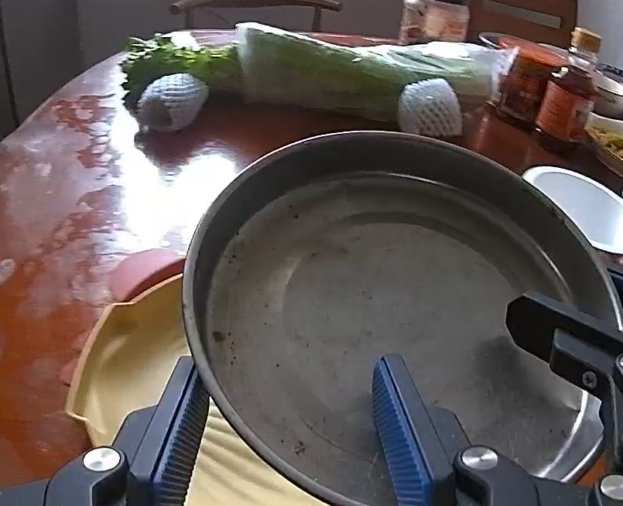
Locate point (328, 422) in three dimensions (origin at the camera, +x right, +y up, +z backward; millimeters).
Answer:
(5, -47, -126)

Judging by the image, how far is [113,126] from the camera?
0.435 meters

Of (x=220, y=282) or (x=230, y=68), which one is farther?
(x=230, y=68)

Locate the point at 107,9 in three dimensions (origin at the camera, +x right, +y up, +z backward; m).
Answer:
(-0.604, 0.725, -1.187)

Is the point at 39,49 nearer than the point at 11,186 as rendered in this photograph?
No

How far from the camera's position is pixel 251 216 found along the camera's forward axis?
0.156 m

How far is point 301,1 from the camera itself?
1.244m

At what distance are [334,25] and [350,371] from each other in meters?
1.463

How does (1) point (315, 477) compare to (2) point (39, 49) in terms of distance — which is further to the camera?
(2) point (39, 49)

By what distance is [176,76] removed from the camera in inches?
16.49

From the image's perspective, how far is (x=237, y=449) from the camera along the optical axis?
187 millimetres

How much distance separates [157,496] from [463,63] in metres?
0.515

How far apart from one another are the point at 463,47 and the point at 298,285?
0.458 meters

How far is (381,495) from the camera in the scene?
11.0 cm

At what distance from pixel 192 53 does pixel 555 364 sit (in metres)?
0.444

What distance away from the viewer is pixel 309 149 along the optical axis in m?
0.164

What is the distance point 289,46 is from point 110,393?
36.8cm

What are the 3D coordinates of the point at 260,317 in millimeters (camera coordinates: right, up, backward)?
(-15, -19, -141)

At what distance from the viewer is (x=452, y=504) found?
7.3 centimetres

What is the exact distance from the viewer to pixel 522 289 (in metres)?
0.161

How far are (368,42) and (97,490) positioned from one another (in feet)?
2.607

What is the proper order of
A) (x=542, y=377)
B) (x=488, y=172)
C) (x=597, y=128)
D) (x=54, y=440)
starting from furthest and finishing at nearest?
(x=597, y=128)
(x=54, y=440)
(x=488, y=172)
(x=542, y=377)

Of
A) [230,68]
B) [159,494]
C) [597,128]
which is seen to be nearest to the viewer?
[159,494]
